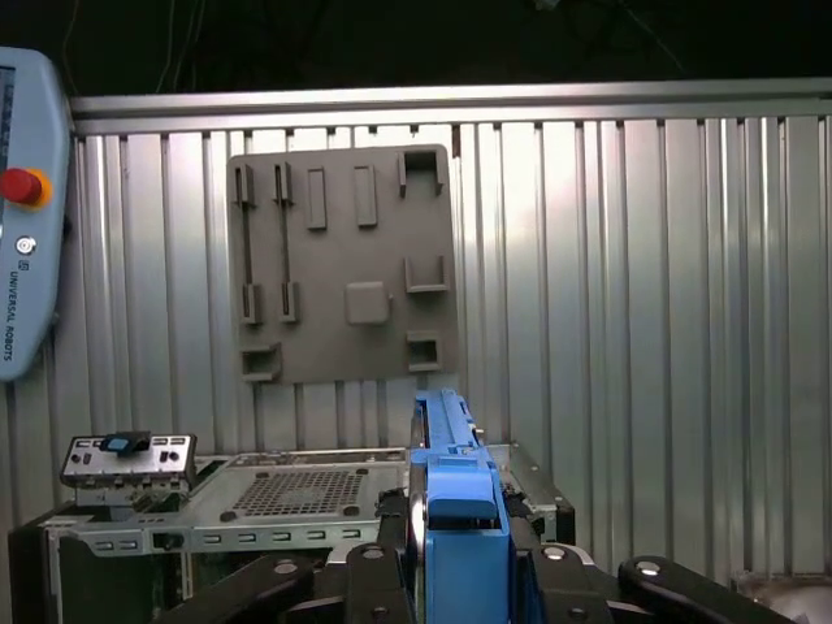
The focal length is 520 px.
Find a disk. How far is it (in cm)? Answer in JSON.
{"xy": [455, 508], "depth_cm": 12.6}
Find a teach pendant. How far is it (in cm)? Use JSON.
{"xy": [26, 221], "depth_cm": 44.9}
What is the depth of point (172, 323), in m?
0.492
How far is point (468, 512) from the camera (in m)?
0.126
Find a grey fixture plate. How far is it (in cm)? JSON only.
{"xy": [345, 267], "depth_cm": 48.3}
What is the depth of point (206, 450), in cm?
49.2
